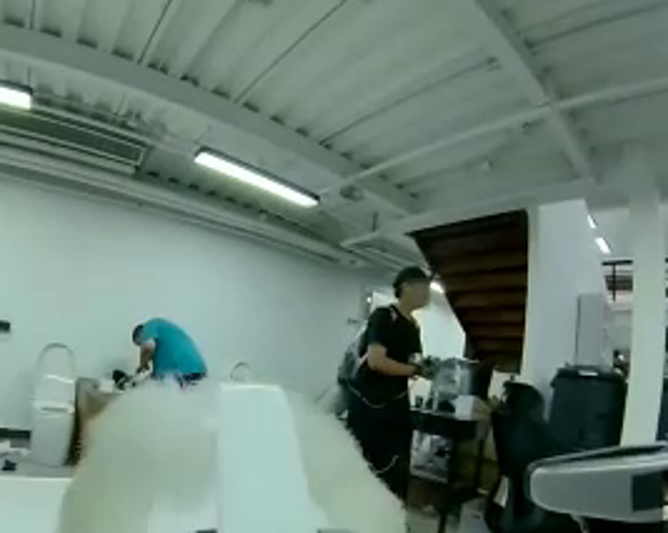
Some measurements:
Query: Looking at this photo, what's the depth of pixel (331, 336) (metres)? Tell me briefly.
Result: From where the picture was taken, pixel (331, 336) is about 5.003 metres away.
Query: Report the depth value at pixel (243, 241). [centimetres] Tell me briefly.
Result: Pixel (243, 241) lies at roughly 431.3 centimetres from the camera.
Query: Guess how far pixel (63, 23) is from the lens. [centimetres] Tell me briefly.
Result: Relative to the camera, pixel (63, 23) sits at a depth of 178.4 centimetres.
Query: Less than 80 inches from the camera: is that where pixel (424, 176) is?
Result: Nope
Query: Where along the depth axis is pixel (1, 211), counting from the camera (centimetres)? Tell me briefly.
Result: From where the picture was taken, pixel (1, 211) is about 263.4 centimetres away.
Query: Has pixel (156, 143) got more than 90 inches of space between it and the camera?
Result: Yep
